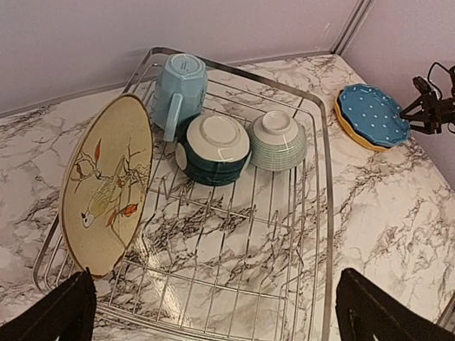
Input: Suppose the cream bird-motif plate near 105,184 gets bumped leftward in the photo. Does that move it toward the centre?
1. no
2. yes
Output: 1.
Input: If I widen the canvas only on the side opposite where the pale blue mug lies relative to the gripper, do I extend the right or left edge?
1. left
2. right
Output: 2.
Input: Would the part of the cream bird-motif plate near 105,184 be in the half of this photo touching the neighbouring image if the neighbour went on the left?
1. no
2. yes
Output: 2.
